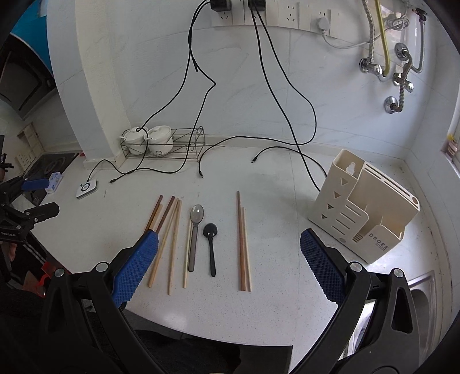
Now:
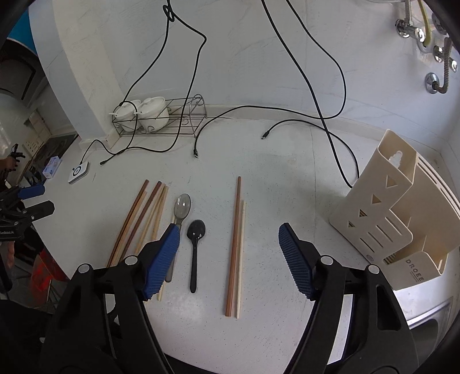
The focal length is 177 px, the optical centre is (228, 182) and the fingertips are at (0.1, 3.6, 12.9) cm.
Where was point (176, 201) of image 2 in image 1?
[191, 210]
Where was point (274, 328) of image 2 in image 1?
[279, 296]
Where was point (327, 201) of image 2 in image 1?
[304, 204]
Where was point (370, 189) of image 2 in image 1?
[331, 188]
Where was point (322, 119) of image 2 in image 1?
[297, 145]
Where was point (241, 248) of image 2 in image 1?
[246, 240]
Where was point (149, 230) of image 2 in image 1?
[170, 233]
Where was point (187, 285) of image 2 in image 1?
[208, 272]
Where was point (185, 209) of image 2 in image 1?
[199, 215]
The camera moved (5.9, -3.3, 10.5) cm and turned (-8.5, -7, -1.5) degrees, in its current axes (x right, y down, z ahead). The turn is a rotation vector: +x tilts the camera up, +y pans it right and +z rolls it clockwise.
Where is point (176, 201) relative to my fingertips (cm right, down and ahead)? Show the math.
In image 1: (191, 210)
Lens distortion: small
Without the rotation = (191, 210) rotated by (8.5, 7, 1.5) degrees = (213, 183)
Parallax in x = 213 − 176 = 37 px
Pixels from centre = 213 − 228 = -15 px
Depth = (focal length × move right − pixels from centre × move ahead) / parallax = (177 × 5.9 − (-15) × 10.5) / 37 = (1044.3 − (-157.5)) / 37 = 1201.8 / 37 = 32.5 cm
Right of the camera ≈ -9.9 cm
Down from the camera ≈ 3.6 cm
Offset = (right, down, depth) − fingertips = (-9.9, 3.6, 32.5) − (0.1, 3.6, 12.9) = (-10.0, 0.0, 19.6) cm
Between the fingers? no
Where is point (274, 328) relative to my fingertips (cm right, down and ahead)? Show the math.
In image 1: (279, 296)
Lens distortion: too large to triangulate
Depth by eye ≈ 18.2 cm
Right of the camera ≈ 6.5 cm
Down from the camera ≈ 20.9 cm
Offset = (right, down, depth) − fingertips = (6.5, 20.9, 18.2) − (0.1, 3.6, 12.9) = (6.4, 17.3, 5.3) cm
Between the fingers? no
